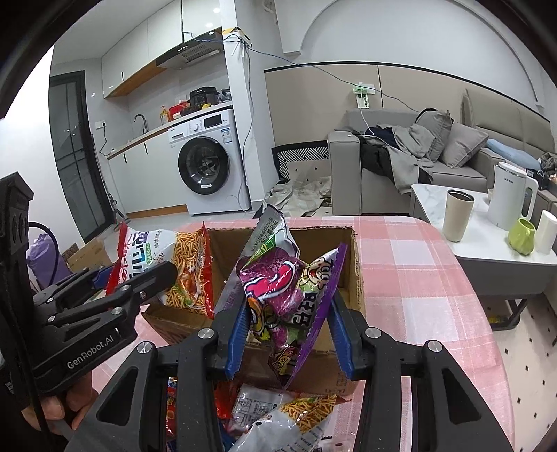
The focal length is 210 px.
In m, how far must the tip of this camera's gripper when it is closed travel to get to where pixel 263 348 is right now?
0.049

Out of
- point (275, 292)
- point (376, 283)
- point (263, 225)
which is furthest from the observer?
point (376, 283)

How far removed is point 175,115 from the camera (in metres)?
2.055

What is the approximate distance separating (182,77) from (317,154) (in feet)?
7.610

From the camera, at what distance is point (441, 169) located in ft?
4.393

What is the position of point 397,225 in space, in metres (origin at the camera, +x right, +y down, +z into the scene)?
(0.264, -0.037, 0.474)

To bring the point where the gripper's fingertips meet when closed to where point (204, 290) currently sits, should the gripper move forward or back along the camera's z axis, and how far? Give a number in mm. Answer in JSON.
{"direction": "forward", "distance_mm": 56}

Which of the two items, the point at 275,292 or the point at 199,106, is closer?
the point at 275,292

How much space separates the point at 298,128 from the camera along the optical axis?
255.1 centimetres

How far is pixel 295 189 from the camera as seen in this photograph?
2510 millimetres

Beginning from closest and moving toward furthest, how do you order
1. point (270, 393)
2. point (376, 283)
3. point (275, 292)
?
1. point (275, 292)
2. point (270, 393)
3. point (376, 283)

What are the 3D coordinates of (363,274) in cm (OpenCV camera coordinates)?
(13.0, 5.9, 35.2)

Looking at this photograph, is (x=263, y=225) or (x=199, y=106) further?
(x=199, y=106)

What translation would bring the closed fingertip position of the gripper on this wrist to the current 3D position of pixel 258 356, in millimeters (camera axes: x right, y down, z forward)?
(-25, 54, 20)

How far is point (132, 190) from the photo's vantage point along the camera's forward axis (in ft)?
7.919

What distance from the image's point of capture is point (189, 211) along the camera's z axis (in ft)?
7.544

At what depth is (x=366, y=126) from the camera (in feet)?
6.870

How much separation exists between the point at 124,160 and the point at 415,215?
331.0cm

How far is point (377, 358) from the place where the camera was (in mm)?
61

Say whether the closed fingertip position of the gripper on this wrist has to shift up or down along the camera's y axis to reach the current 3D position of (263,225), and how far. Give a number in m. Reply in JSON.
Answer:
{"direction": "up", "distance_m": 0.046}

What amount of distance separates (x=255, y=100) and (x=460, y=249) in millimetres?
2148

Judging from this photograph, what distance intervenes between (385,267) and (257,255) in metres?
0.304

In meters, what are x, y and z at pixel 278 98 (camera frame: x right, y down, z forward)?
(-0.139, -1.875, 2.374)

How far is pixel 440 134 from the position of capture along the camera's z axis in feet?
4.967

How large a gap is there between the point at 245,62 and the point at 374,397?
2253 mm

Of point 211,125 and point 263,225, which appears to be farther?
point 211,125

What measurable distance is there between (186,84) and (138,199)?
5.972ft
